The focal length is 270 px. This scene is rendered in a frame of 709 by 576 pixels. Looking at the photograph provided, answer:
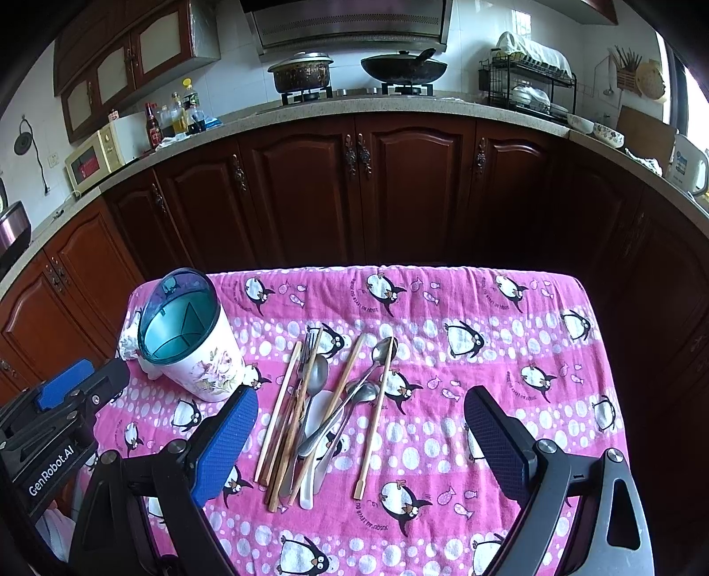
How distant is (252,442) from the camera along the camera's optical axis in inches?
11.17

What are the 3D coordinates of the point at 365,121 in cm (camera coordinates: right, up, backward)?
(2.5, 61.0, -70.5)

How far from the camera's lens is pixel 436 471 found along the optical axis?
0.247 m

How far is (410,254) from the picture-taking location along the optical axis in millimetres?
1092

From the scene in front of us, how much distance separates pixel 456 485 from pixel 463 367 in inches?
6.06

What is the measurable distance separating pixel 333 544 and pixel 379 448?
4.72 inches

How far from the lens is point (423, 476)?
24.5cm

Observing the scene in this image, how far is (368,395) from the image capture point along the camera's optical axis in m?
0.320

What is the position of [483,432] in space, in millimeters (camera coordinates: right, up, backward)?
(49, -46, -92)

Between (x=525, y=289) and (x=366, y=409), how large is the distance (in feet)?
0.956

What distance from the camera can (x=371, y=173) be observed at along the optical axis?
842mm

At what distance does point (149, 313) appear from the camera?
27.9 centimetres

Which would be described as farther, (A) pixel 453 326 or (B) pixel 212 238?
(B) pixel 212 238

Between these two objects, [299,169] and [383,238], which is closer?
[299,169]

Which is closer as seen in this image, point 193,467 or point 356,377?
point 193,467

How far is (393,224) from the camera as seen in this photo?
0.990 metres

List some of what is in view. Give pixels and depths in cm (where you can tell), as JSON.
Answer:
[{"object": "pink cloth", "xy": [510, 355], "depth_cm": 33.3}, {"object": "holder", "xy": [190, 345]}]

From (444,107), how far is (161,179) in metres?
1.070
